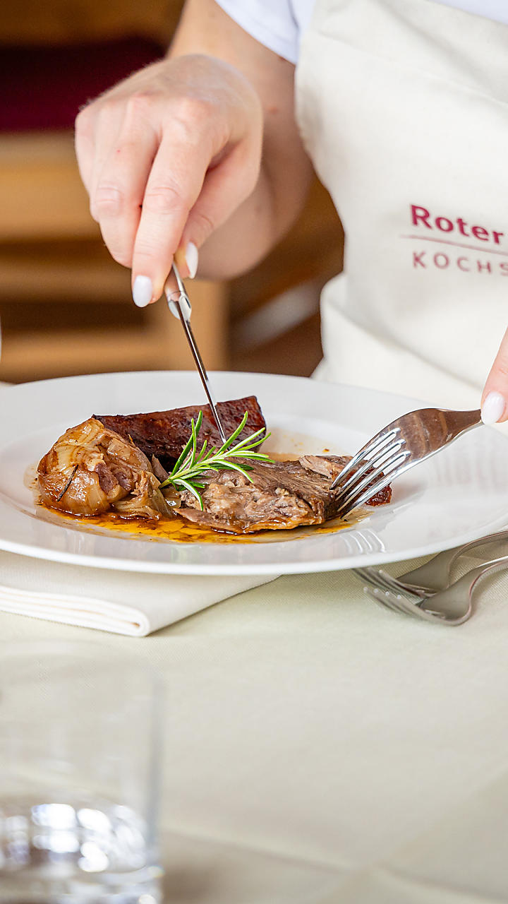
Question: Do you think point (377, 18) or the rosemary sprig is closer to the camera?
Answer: rosemary sprig

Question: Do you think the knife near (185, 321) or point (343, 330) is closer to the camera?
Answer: knife near (185, 321)

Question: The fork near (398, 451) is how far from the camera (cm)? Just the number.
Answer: 62.8

